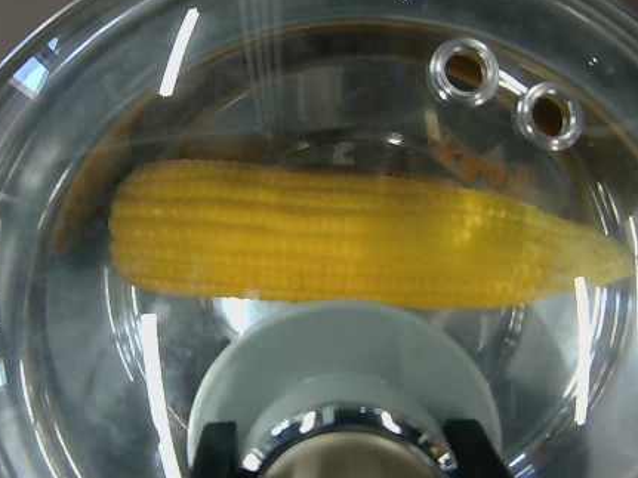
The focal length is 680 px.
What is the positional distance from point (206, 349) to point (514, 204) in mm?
131

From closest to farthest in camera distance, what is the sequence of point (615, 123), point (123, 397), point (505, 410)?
point (615, 123), point (123, 397), point (505, 410)

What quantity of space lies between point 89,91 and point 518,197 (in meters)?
0.139

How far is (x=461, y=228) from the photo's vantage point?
0.222 m

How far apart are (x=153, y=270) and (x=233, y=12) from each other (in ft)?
0.290

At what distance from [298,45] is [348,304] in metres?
0.089

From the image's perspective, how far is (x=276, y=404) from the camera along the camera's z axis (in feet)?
0.485

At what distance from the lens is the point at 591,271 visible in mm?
228

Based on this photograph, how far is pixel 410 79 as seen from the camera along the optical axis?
8.43 inches

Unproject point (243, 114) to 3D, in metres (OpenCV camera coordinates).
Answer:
(-0.025, -0.041, 0.225)

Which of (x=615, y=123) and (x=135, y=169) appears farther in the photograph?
(x=135, y=169)

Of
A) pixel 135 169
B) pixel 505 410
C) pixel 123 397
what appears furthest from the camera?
pixel 505 410

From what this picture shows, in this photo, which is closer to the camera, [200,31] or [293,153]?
[200,31]

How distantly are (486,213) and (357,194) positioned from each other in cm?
4.2

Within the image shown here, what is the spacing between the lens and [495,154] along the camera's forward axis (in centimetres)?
22.7

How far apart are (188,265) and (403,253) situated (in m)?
0.071

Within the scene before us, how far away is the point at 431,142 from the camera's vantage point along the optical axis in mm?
232

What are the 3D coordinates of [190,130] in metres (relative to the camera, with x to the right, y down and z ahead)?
(-0.042, -0.036, 0.222)

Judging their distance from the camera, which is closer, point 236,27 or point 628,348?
point 236,27

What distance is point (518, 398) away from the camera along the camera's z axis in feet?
0.875

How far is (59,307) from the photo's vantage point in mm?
227

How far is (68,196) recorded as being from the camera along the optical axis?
21.2cm

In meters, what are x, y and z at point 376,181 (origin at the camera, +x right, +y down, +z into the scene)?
(0.019, -0.019, 0.225)
